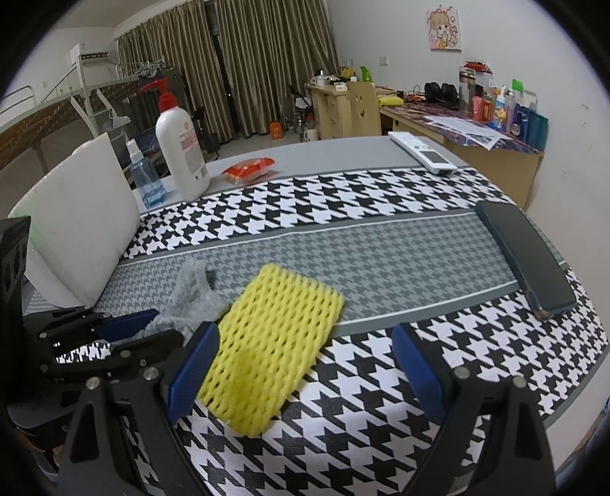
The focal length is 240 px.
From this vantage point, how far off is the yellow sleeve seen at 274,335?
around 14.0 centimetres

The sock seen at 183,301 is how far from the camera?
around 16.6 centimetres

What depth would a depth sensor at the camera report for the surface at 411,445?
around 9.0 centimetres

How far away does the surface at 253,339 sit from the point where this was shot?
around 13.9 centimetres

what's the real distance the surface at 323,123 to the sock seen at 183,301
around 253.6 centimetres

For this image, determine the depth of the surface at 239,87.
around 267.0 centimetres

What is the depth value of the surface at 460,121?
around 57.3 centimetres

